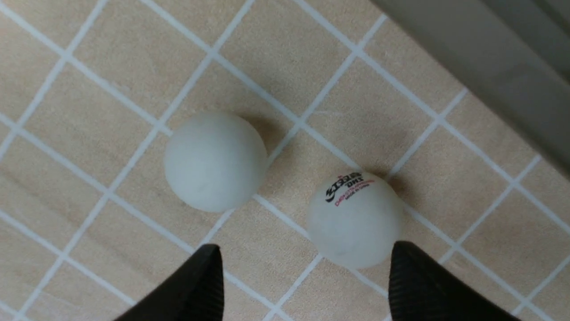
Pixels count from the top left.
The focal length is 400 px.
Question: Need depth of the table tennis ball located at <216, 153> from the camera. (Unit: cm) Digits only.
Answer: 14.3

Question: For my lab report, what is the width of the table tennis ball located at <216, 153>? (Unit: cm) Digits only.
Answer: 3.7

